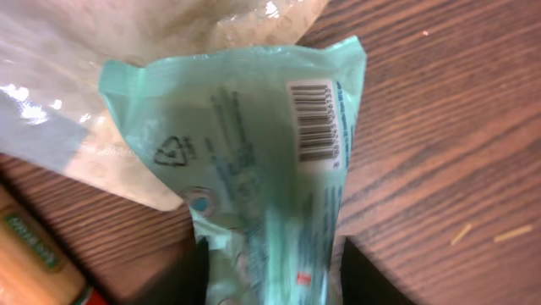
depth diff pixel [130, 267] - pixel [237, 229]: 4.8cm
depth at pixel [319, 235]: 9.1cm
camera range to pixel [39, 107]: 9.3cm
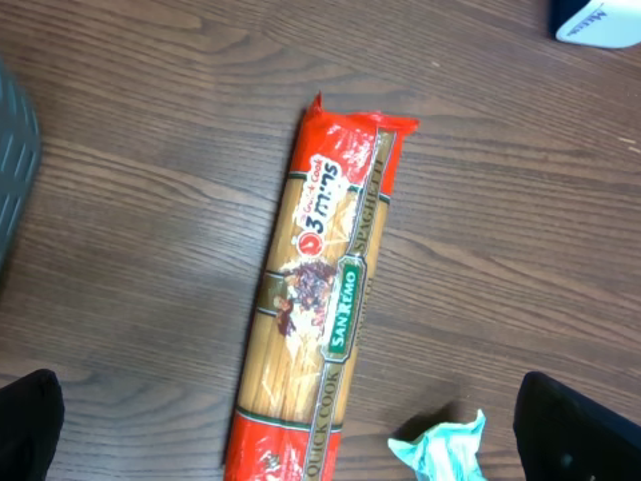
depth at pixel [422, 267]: 38.0cm
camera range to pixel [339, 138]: 32.1cm
